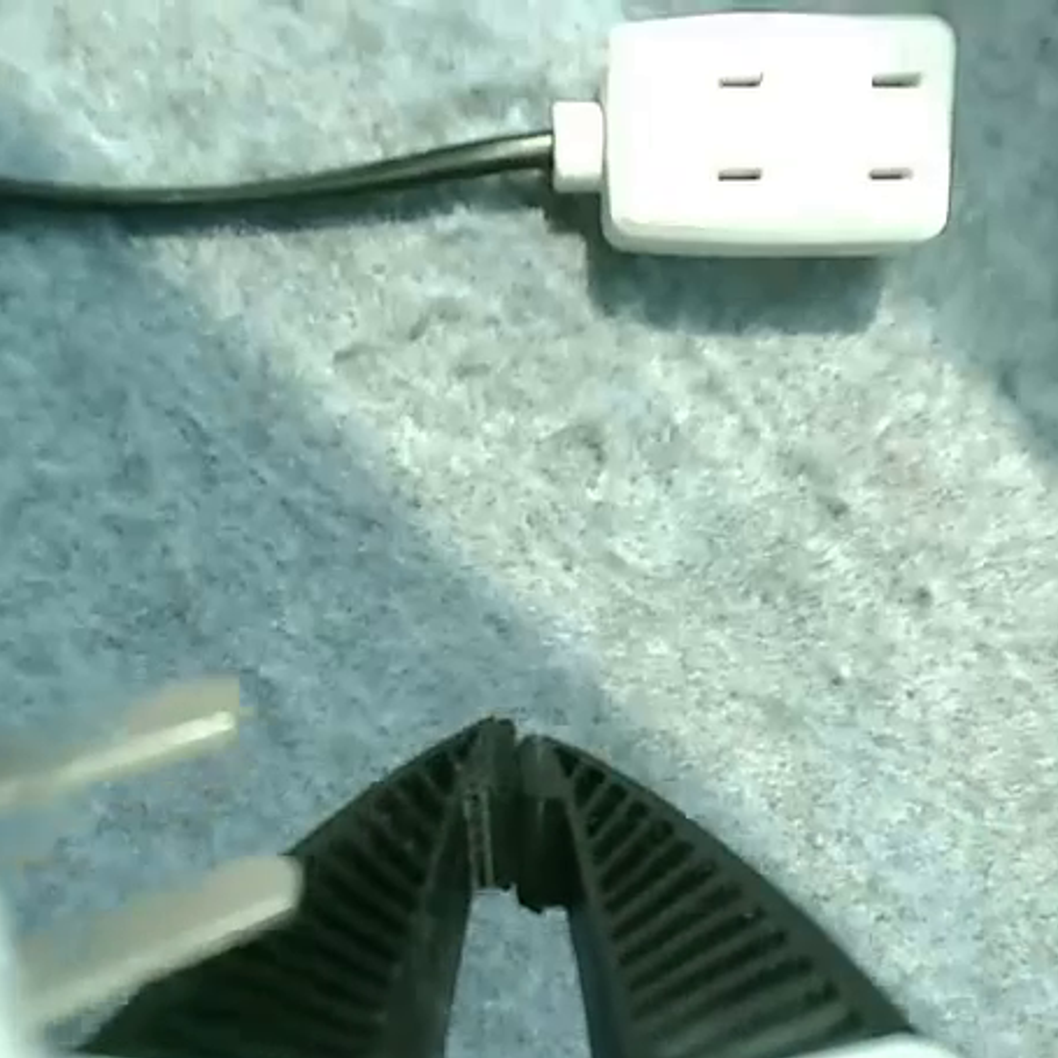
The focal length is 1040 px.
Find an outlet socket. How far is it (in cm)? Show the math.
Pixel: (780, 136)
Endpoints: (554, 134), (952, 134)
Size in pixels = 952 - 554 = 398 px
True size ≈ 5.8 cm
Depth = focal length × true size / size in pixels = 1040 × 5.8 / 398 = 15.2 cm
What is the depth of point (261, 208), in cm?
15.9
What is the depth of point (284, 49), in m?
0.156
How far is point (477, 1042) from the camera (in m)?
0.188
